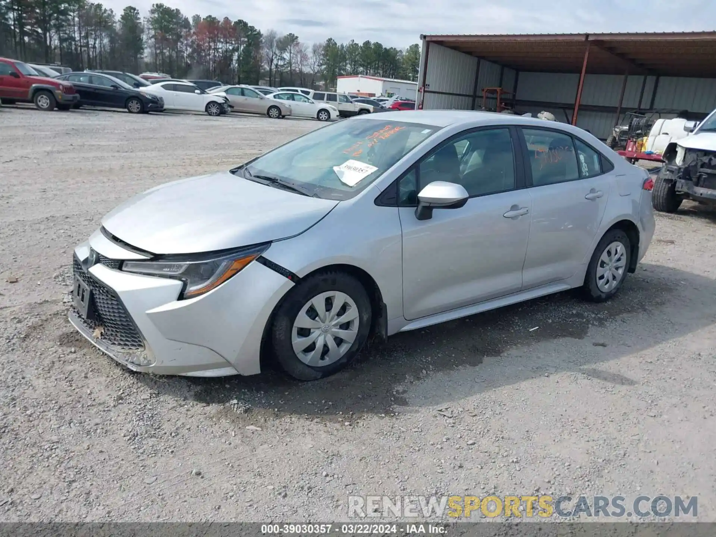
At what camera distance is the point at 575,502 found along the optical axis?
276 cm

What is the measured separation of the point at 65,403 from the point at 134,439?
532 millimetres

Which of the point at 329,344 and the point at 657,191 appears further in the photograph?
the point at 657,191

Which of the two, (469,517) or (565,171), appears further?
(565,171)

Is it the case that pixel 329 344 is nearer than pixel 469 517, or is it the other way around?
pixel 469 517

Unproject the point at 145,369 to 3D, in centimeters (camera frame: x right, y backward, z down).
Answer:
(-120, -327, 57)

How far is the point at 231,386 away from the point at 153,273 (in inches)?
33.0

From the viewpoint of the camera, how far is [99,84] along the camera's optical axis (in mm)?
21750

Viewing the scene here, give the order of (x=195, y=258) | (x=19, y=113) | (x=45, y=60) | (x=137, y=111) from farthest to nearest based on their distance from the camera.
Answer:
(x=45, y=60), (x=137, y=111), (x=19, y=113), (x=195, y=258)

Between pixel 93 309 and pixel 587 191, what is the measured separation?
12.7ft

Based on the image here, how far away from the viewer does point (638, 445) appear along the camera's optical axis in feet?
10.5

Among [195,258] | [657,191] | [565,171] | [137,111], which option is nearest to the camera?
[195,258]

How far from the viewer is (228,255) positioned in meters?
3.17

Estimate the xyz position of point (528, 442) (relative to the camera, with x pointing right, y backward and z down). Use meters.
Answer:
(0.94, -3.18, 0.95)

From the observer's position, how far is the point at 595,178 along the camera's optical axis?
501cm

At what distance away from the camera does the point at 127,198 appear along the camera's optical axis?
8211mm

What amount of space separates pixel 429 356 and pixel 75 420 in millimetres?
2255

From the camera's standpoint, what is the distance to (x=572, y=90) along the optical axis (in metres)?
21.6

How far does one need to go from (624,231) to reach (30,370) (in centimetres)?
489

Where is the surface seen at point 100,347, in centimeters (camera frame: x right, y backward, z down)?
(-153, -345, 47)

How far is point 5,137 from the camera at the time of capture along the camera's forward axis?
12.9m

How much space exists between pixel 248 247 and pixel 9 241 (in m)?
3.85

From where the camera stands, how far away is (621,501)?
2783 millimetres
